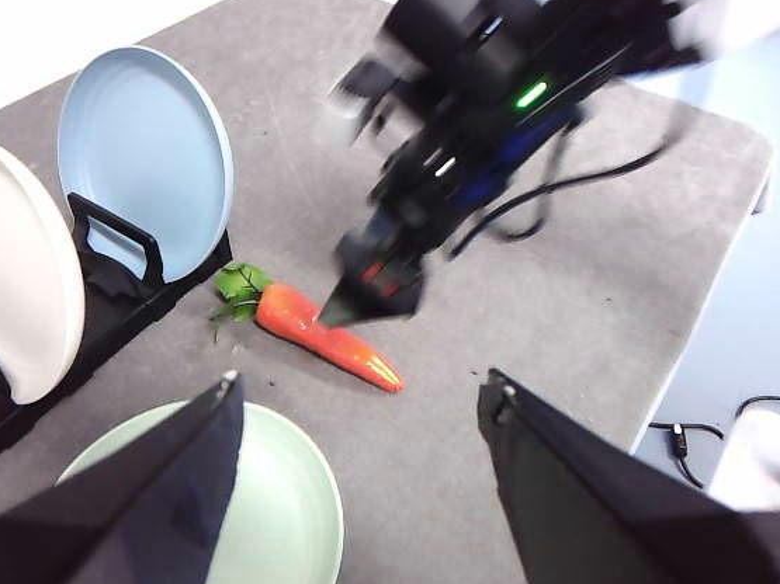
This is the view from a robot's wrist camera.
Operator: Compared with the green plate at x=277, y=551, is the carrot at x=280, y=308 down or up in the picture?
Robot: Up
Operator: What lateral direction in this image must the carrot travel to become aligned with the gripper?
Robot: Right
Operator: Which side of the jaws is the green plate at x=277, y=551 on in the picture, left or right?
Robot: Left
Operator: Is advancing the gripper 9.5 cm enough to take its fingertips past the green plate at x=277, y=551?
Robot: No
